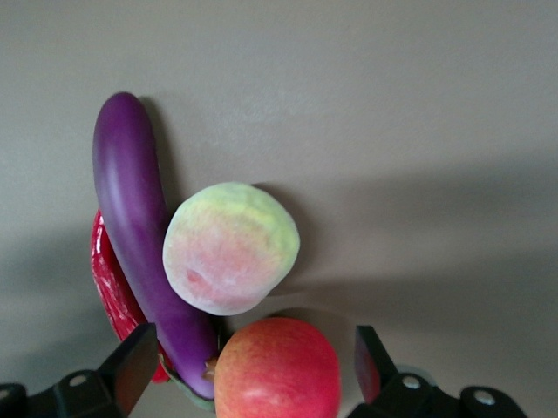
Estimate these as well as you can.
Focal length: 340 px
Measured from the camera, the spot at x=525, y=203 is 189 millimetres away.
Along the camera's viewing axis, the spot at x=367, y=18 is 193 millimetres out.
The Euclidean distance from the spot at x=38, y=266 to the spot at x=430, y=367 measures 314 millimetres.
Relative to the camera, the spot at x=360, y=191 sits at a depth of 210 millimetres.
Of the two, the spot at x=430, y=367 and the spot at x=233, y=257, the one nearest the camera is the spot at x=233, y=257.
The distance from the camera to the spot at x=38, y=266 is 283 millimetres.
